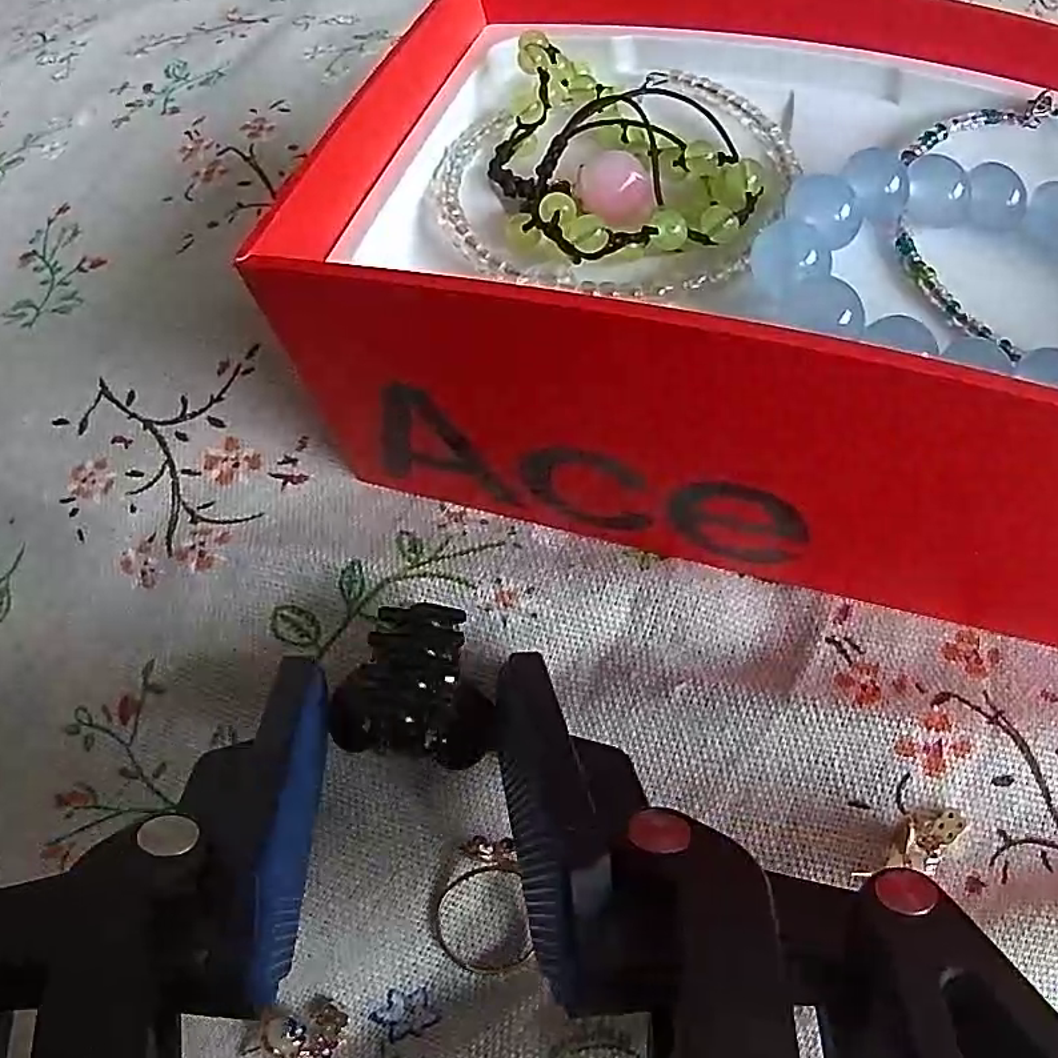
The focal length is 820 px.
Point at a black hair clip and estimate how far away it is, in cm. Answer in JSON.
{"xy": [413, 705], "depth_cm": 11.2}
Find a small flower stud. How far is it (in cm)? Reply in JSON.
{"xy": [303, 1024], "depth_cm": 9.8}
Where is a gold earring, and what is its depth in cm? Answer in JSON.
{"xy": [921, 833], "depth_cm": 8.9}
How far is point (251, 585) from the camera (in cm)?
13.8
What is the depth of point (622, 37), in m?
0.138
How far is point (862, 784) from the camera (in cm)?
9.6
